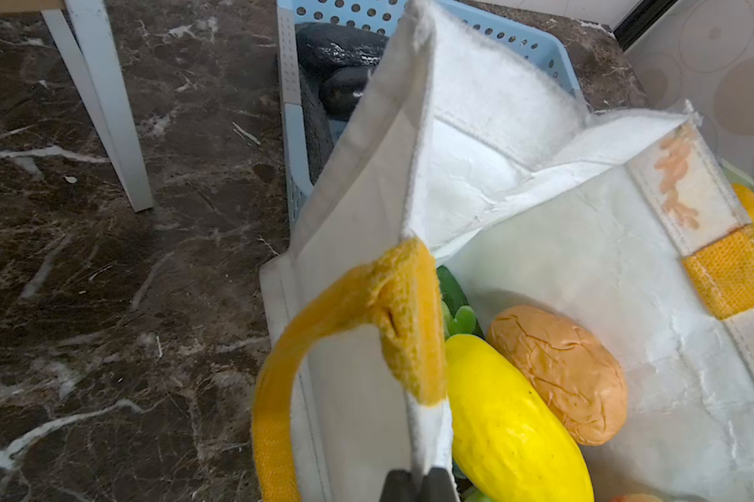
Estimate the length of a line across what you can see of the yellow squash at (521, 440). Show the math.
Physical size ≈ 5.2 cm
Edge pixels: (471, 480), (554, 415)
Apparent size = √((554 - 471)² + (480 - 415)²) = 105 px
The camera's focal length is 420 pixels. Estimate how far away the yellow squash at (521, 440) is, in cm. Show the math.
Depth = focal length · physical size / apparent size = 420 · 5.2 / 105 = 20.8 cm
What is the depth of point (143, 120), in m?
0.310
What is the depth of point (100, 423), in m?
0.235
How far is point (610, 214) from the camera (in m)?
0.220
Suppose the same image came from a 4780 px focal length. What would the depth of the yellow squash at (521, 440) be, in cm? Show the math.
Depth = focal length · physical size / apparent size = 4780 · 5.2 / 105 = 236.7 cm
